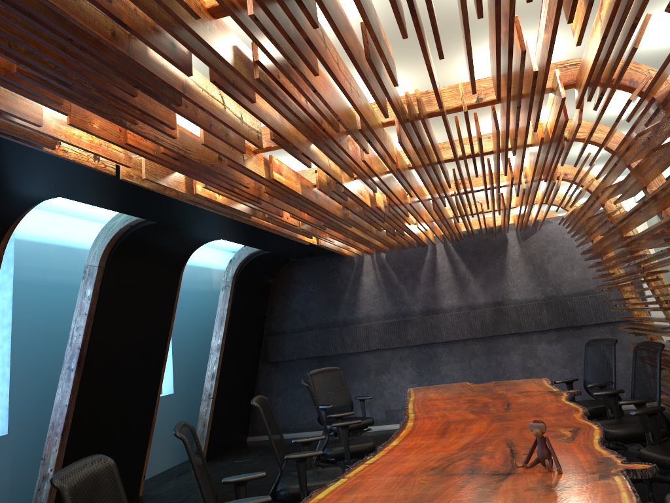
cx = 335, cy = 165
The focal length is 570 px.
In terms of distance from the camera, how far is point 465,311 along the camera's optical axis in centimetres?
976

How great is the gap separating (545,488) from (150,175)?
320cm

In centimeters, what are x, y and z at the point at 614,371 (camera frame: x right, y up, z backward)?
(301, -222, -619)

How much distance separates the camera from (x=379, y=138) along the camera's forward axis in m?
4.00

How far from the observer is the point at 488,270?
982cm

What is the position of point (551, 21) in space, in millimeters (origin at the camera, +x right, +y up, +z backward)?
(1036, 686, -2748)

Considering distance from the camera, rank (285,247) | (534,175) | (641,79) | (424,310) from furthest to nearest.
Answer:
(424,310)
(285,247)
(534,175)
(641,79)

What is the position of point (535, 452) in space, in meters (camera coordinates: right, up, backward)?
(1.22, -1.74, -3.48)

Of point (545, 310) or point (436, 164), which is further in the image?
point (545, 310)

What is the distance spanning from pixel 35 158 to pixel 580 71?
3.68 meters

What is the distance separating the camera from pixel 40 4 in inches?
83.7

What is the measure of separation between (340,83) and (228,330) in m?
7.11

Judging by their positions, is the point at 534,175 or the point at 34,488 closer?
the point at 534,175

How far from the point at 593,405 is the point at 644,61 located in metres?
3.70

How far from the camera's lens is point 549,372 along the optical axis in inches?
362

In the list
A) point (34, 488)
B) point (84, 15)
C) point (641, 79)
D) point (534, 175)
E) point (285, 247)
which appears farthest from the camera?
point (285, 247)

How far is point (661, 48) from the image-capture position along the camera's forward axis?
15.5 feet

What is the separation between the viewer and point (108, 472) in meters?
2.86

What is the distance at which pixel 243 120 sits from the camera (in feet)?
12.0

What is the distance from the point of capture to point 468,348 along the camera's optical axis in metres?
9.61

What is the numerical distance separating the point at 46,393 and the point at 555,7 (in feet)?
22.6

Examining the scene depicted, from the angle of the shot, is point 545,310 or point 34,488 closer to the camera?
point 34,488

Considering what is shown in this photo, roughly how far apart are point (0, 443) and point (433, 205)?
17.5 feet
